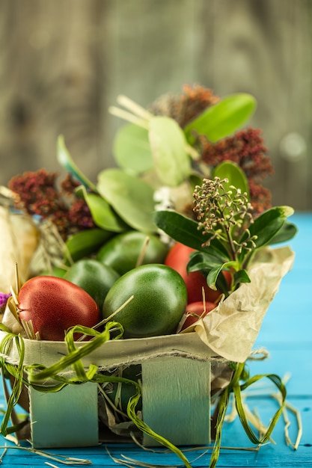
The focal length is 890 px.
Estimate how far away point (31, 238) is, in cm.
70.2
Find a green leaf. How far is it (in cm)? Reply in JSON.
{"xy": [186, 232], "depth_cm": 59.3}
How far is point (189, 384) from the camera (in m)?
0.551
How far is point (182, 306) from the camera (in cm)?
55.9
